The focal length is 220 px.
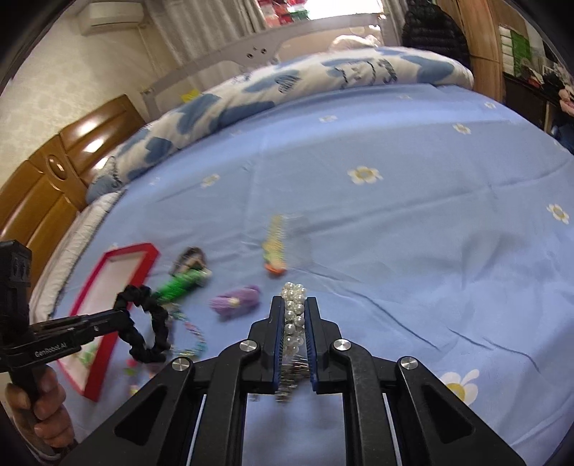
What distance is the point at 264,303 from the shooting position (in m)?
0.214

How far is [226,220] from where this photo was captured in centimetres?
33.4

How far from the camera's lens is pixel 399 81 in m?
0.600

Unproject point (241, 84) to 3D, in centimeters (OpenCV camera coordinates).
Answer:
(-21.0, -67.3, 72.5)

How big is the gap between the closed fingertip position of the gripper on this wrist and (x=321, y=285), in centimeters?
8.4

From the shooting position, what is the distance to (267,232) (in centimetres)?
28.6

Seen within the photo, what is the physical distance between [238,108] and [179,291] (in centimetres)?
73.4

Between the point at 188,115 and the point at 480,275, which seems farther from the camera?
the point at 188,115

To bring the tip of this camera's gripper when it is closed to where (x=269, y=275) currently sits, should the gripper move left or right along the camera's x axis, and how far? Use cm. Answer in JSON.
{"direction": "left", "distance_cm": 2.5}

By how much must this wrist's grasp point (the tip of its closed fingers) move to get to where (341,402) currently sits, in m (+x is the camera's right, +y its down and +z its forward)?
(0.035, 0.077, 0.000)

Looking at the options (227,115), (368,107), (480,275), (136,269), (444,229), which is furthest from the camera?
(227,115)

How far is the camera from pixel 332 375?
6.5cm

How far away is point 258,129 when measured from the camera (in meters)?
0.616

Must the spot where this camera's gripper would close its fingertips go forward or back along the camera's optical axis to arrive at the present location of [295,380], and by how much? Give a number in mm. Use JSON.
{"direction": "forward", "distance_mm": 22}

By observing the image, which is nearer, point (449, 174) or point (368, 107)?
point (449, 174)

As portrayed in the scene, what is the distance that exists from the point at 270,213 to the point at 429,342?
25.1 cm

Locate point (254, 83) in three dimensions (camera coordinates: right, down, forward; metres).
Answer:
(-0.147, -0.637, 0.687)

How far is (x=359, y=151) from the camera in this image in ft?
1.171

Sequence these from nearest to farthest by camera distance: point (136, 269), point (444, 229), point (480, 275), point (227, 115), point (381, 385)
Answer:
point (381, 385) < point (480, 275) < point (444, 229) < point (136, 269) < point (227, 115)

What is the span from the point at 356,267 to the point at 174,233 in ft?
1.052

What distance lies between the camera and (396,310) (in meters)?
0.165

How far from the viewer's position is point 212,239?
313 mm

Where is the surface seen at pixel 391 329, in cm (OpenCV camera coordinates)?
(8.0, 6.7, 15.6)

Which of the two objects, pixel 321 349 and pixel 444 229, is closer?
pixel 321 349

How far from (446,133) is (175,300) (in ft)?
1.870

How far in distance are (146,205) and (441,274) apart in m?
0.662

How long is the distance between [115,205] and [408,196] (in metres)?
0.966
